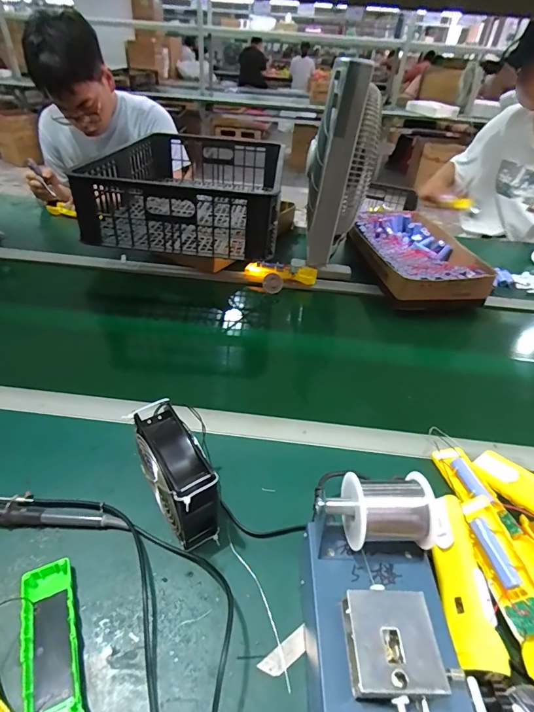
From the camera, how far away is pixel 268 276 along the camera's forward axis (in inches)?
34.45

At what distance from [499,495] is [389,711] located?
289mm

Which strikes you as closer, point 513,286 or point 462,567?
point 462,567

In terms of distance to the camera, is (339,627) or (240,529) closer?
(339,627)

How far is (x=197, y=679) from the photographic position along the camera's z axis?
341mm

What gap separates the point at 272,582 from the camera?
40.8cm

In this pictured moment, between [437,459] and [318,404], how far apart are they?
501 mm

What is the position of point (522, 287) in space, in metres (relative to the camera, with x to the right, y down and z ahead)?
(0.610, -0.163, 0.922)

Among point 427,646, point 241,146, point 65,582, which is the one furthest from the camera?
point 241,146

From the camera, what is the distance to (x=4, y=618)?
36.3 centimetres

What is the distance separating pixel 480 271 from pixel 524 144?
0.608 meters

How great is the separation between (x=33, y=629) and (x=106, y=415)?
0.840ft

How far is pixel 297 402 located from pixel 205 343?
11.51 inches

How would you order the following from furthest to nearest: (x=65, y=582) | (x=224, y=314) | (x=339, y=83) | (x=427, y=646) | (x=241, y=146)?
(x=241, y=146) → (x=224, y=314) → (x=339, y=83) → (x=65, y=582) → (x=427, y=646)

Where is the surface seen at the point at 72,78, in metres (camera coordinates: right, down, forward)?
(-0.447, -0.636, 0.886)

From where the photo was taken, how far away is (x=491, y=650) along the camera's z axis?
1.114 ft

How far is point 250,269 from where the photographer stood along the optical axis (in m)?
0.893

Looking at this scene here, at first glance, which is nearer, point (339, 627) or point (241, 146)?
point (339, 627)

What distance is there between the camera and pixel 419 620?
0.303 metres

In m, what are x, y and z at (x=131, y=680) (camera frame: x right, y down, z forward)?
(-0.118, 0.283, 0.337)

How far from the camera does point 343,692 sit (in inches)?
11.30

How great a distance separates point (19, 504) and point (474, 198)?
1.442 m

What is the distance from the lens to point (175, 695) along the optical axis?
1.088ft
